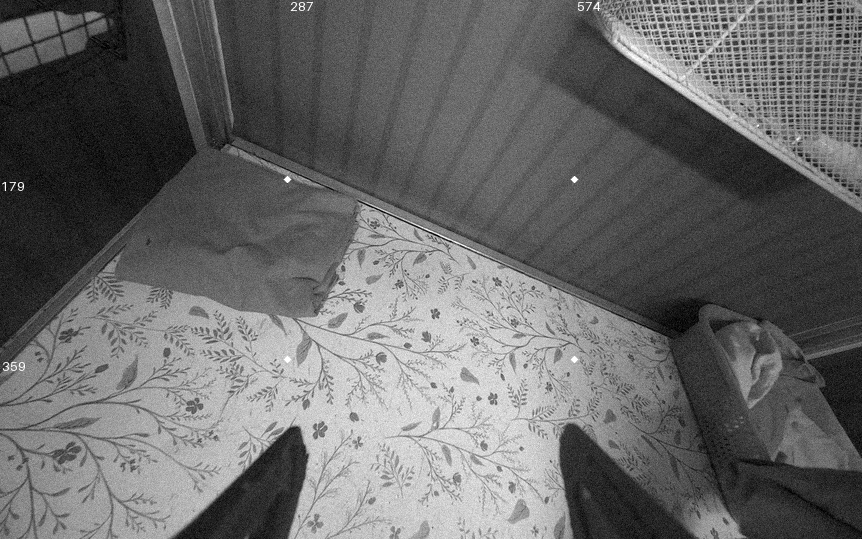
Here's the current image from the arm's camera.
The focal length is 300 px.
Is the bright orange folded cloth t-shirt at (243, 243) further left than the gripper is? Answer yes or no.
Yes.
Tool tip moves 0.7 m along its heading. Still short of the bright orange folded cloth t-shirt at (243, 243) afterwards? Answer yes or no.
No.
